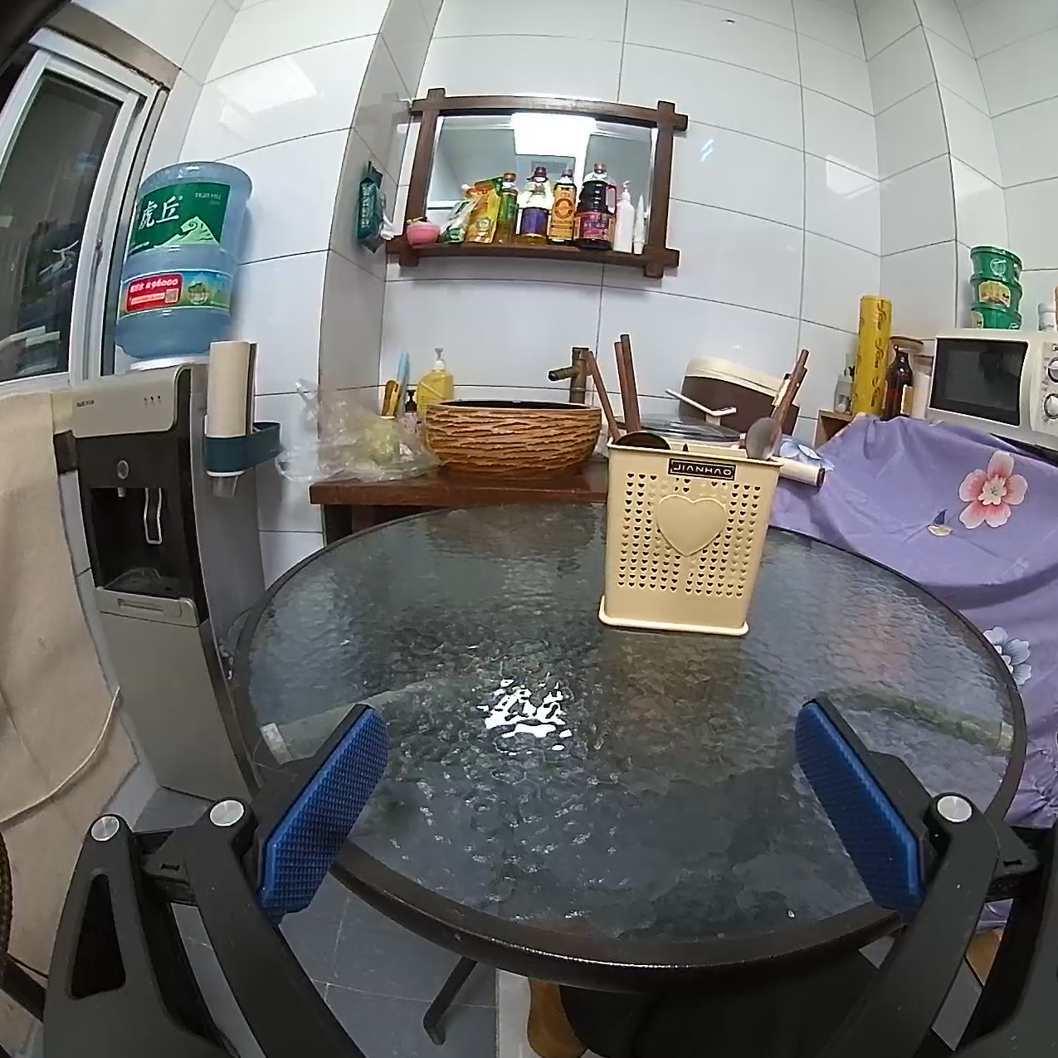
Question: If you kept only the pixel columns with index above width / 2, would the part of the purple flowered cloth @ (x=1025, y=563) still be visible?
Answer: Yes

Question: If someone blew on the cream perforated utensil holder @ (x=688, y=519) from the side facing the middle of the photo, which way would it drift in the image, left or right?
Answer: Right

